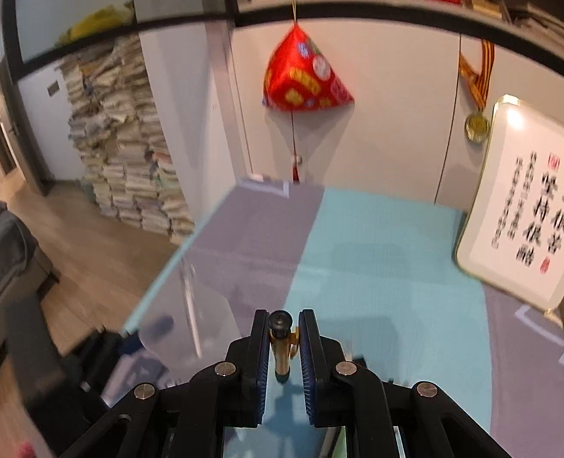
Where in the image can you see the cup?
(187, 321)

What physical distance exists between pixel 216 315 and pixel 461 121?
596mm

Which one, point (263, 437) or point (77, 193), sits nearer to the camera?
point (263, 437)

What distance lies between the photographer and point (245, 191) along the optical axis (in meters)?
0.481

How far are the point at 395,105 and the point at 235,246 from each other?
450mm

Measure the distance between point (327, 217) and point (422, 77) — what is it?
37.7 centimetres

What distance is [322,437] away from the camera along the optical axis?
177 mm

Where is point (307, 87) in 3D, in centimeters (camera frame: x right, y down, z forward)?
(4.6, -26.2, 44.1)

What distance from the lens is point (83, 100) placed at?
0.868 m

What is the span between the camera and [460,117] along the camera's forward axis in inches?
17.59

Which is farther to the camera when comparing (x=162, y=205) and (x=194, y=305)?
(x=162, y=205)

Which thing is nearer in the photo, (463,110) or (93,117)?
(463,110)

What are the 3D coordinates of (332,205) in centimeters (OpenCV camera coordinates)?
(8.1, -3.9, 42.6)

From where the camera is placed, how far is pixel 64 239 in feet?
4.391

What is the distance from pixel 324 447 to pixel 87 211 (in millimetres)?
2021

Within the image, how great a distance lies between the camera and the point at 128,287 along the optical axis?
999 mm

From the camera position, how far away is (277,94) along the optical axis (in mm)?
432

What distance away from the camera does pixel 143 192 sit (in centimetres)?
110.7
